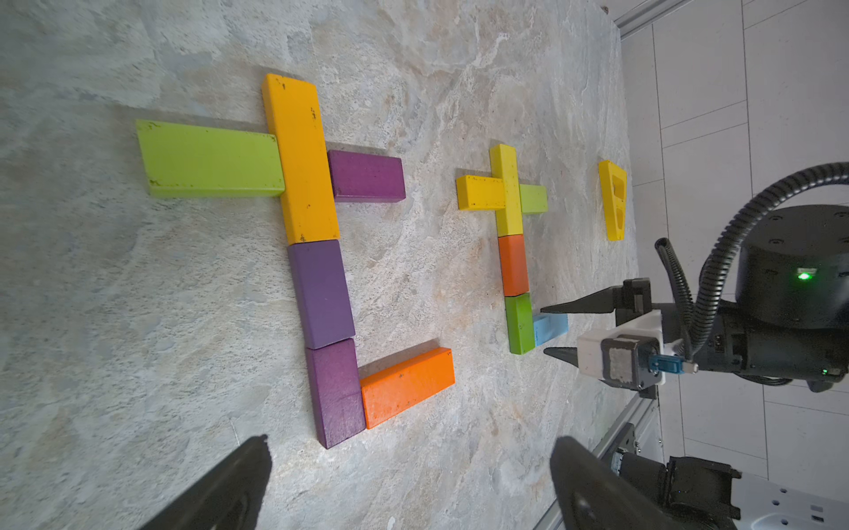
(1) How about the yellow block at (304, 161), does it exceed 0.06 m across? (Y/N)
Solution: N
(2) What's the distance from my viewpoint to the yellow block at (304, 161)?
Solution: 175 mm
